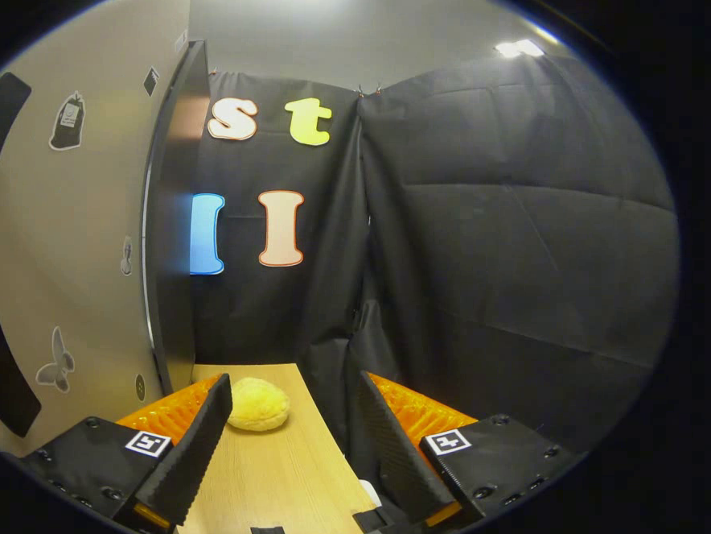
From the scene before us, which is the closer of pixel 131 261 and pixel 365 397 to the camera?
pixel 365 397

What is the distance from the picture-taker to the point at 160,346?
10.82 inches

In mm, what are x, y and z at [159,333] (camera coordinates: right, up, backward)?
(-271, -111, -273)

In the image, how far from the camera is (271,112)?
77.9 centimetres

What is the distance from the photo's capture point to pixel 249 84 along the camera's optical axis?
0.728 metres

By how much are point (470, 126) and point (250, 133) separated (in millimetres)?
729

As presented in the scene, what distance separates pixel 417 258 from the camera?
2.486 ft

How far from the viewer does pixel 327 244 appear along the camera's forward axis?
919 mm

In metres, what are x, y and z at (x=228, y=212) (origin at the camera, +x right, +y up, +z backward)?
(-0.408, 0.209, -0.749)

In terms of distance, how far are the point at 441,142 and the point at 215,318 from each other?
0.976m

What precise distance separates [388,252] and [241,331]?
59.5 centimetres

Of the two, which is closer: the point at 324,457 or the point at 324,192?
the point at 324,457

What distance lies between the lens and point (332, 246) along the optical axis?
92.7 cm

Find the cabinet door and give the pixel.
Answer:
(88,240)

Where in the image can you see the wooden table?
[277, 482]

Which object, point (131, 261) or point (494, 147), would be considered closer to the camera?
point (131, 261)

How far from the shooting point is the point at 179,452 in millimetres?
48

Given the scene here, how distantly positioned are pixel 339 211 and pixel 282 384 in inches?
27.23

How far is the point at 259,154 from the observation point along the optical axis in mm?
776
